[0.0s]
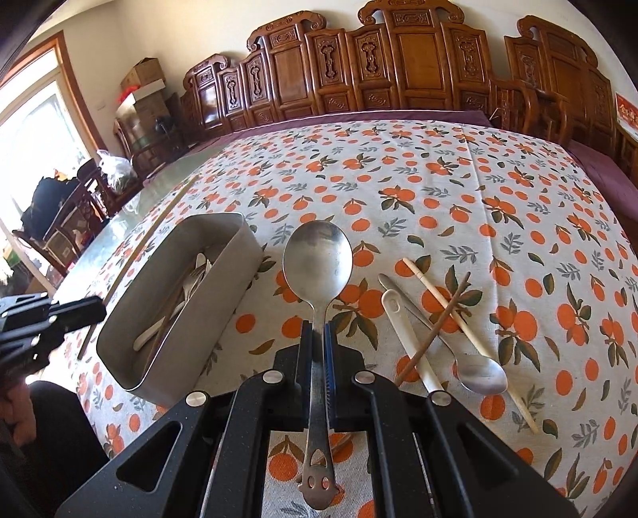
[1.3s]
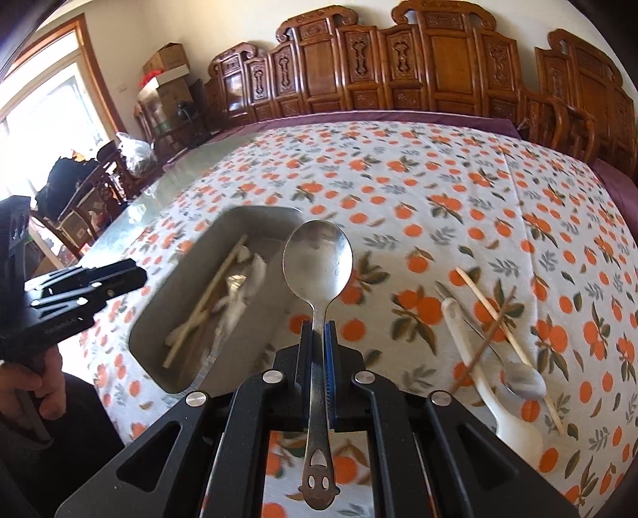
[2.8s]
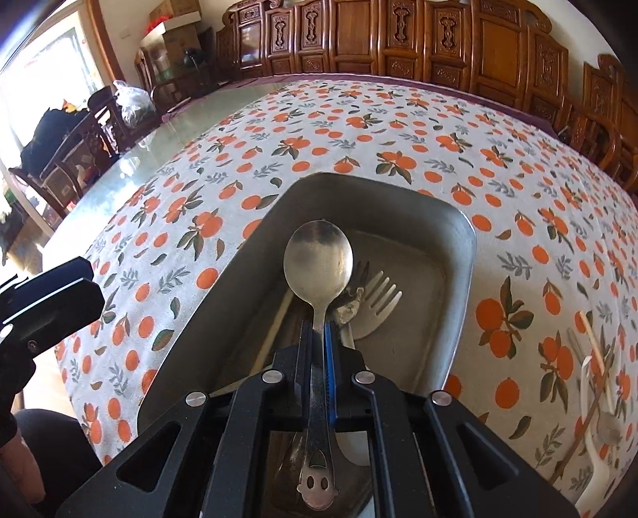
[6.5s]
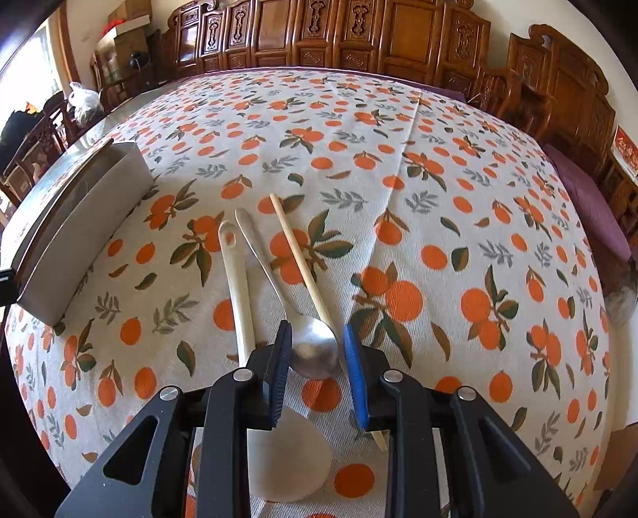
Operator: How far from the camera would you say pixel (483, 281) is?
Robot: The depth is 15.0cm.
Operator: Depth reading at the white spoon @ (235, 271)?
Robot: 15.5cm.
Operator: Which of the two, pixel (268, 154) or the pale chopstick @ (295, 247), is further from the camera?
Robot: I think pixel (268, 154).
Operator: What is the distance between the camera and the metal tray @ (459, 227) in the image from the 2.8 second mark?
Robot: I'd say 13.2cm.
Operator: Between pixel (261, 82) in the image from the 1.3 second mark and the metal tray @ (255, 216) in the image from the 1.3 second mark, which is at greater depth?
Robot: Pixel (261, 82) in the image from the 1.3 second mark is farther.
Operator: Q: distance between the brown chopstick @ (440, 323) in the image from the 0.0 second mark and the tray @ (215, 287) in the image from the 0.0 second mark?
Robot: roughly 18.8cm
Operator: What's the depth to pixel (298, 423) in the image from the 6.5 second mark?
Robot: It's about 10.7cm away.
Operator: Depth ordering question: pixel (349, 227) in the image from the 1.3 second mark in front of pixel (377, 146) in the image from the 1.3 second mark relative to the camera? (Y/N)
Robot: Y.
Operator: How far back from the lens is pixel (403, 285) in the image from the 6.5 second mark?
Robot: It's 15.0cm away.
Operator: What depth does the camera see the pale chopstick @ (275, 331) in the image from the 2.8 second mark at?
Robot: The camera is 16.1cm from the pale chopstick @ (275, 331) in the image from the 2.8 second mark.
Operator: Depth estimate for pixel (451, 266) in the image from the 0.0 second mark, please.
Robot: Around 20.3cm.
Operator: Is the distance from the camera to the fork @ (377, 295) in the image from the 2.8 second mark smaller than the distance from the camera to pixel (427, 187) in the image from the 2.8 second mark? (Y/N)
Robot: Y.
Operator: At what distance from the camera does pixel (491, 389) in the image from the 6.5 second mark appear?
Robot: 11.0cm.
